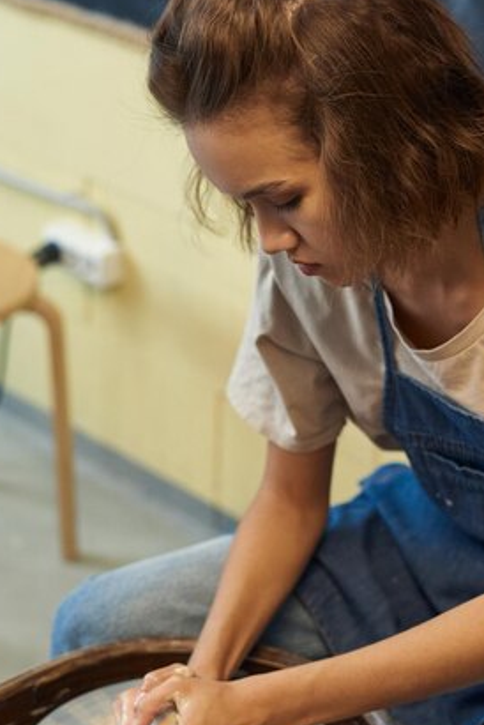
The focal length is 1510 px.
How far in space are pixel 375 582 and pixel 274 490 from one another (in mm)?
141

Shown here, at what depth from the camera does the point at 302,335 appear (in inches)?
60.0

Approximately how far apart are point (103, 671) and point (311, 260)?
49cm

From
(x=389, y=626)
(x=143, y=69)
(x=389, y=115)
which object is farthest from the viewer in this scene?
(x=143, y=69)

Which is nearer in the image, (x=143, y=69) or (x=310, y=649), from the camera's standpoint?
(x=310, y=649)

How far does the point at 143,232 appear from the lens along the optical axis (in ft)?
8.28

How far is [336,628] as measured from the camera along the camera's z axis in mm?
1537

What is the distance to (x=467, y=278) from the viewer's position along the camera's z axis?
136cm

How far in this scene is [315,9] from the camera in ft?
3.96

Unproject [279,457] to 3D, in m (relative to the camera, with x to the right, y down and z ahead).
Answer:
(0.04, 0.10, 1.57)

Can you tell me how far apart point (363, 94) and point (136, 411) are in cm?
154

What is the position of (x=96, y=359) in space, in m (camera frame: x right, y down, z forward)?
(-0.26, 0.00, 2.73)

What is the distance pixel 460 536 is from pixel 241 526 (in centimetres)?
23

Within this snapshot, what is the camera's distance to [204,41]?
1.21m

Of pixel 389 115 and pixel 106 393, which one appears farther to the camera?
pixel 106 393

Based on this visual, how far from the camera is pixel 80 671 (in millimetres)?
1487

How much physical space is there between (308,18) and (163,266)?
131 cm

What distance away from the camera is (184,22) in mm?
1241

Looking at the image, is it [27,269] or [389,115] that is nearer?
[389,115]

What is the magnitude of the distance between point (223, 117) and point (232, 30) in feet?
0.22

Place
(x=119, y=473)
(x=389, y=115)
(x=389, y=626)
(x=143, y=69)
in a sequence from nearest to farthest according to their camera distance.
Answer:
1. (x=389, y=115)
2. (x=389, y=626)
3. (x=143, y=69)
4. (x=119, y=473)

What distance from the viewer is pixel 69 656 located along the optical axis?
1.48m

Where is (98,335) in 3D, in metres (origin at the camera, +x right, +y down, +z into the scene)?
(-0.26, -0.05, 2.70)
